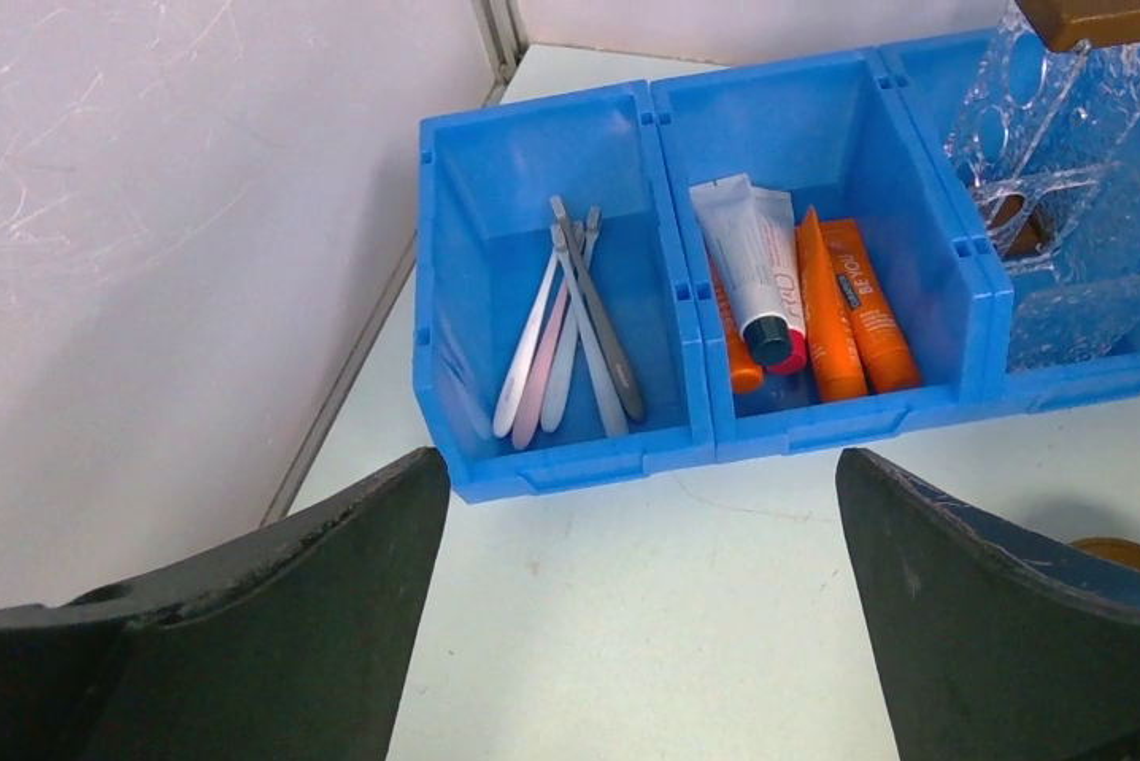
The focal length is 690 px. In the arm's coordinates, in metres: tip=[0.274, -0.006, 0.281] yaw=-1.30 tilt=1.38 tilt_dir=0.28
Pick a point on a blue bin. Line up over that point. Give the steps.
Blue bin: at (569, 146)
Spot straight below the gripper: (682, 653)
Gap right in the image ≈ -0.067 m
Gap up in the image ≈ 0.321 m
Image right, in the arm's axes = (cos(yaw), sin(yaw)) = (cos(-1.30), sin(-1.30)) = (0.267, -0.964)
Image up, in the arm's axes = (-sin(yaw), cos(yaw)) = (0.964, 0.267)
Move = gap right × image right + gap up × image up = -0.067 × (0.267, -0.964) + 0.321 × (0.964, 0.267) = (0.292, 0.150) m
Target = tip + move = (0.274, -0.006) + (0.292, 0.150) = (0.566, 0.144) m
Distance to move = √(0.292² + 0.150²) = 0.328 m
Lined up to begin with (within 0.02 m)? 0.328 ≥ 0.02, so no
